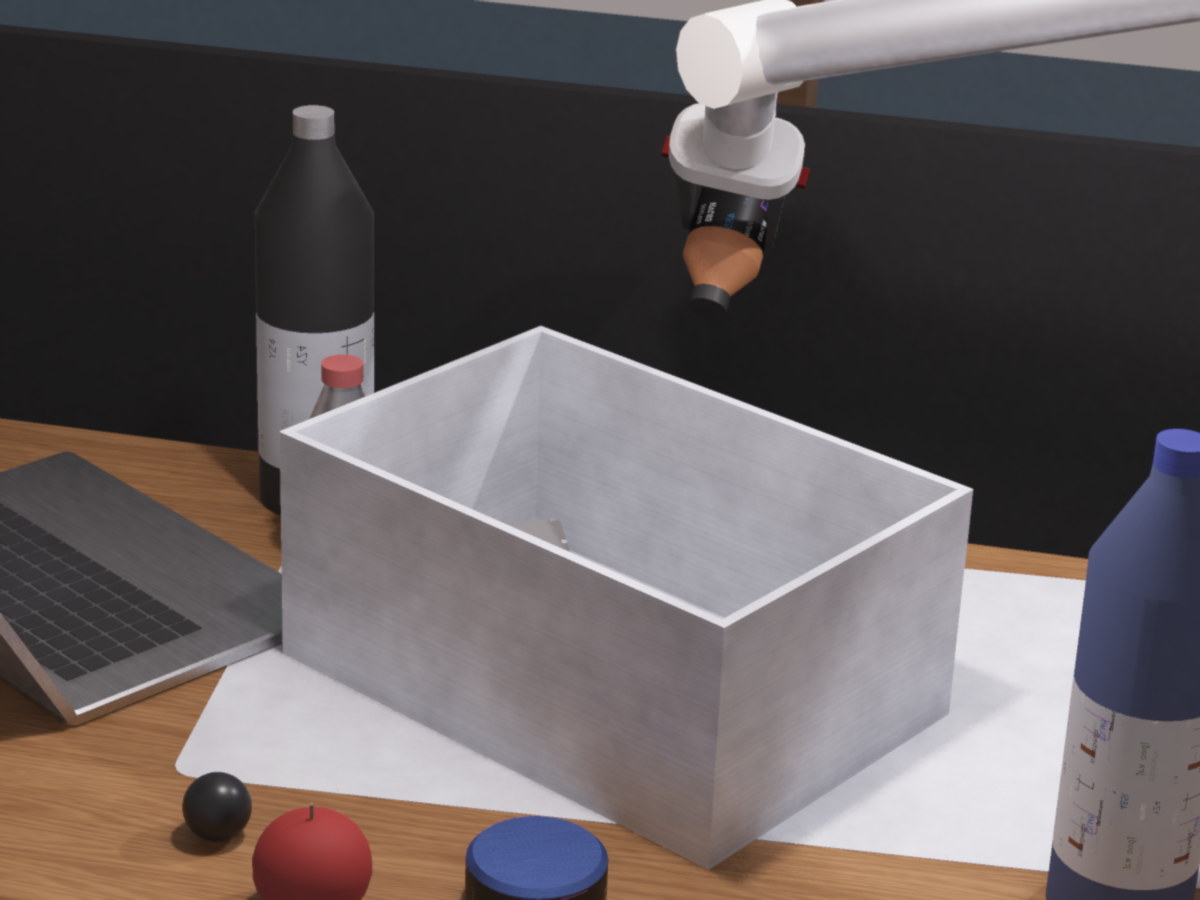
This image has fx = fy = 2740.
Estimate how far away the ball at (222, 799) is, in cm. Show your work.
Physical size ≈ 4.2 cm
Opposite edges: (192, 831), (241, 781)
Apparent size = √((241 - 192)² + (831 - 781)²) = 70 px
Depth = focal length · physical size / apparent size = 2740 · 4.2 / 70 = 164.4 cm
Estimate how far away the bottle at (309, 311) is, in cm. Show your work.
Physical size ≈ 8.6 cm
Opposite edges: (256, 311), (373, 311)
Apparent size = 373 - 256 = 117 px
Depth = focal length · physical size / apparent size = 2740 · 8.6 / 117 = 201.4 cm
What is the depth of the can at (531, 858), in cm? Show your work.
Physical size ≈ 8.4 cm
Opposite edges: (465, 858), (607, 858)
Apparent size = 607 - 465 = 142 px
Depth = focal length · physical size / apparent size = 2740 · 8.4 / 142 = 162.1 cm
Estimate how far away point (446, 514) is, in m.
1.741
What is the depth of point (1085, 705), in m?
1.582
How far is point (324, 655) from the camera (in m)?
1.870
